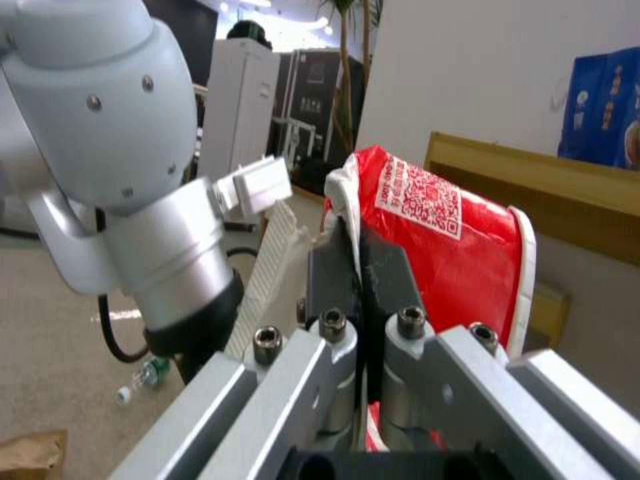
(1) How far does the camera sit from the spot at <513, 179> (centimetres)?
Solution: Looks like 120.9 cm.
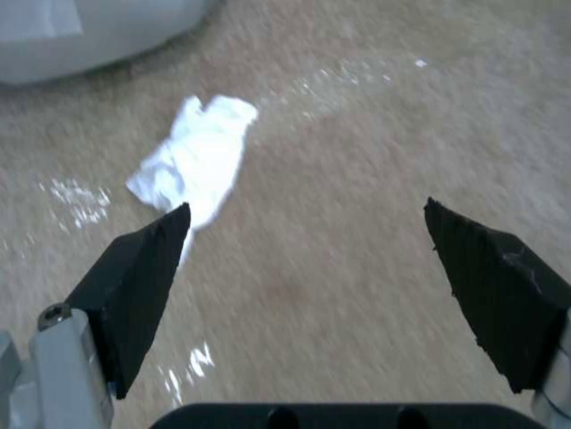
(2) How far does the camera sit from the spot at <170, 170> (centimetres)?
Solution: Looks like 26.5 cm.
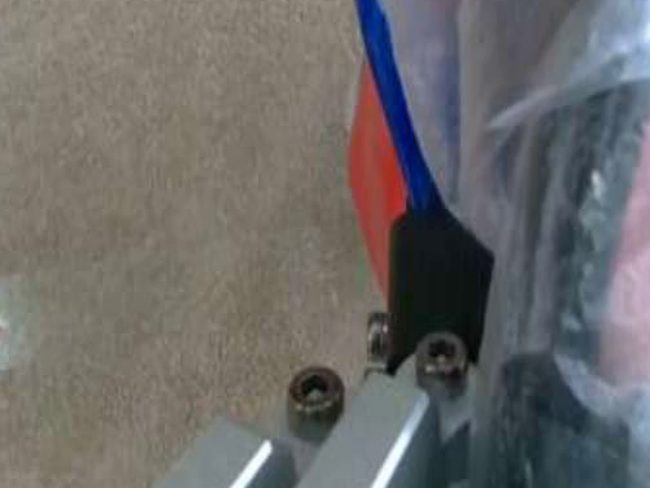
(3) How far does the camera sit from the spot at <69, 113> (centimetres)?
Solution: Looks like 41.9 cm.
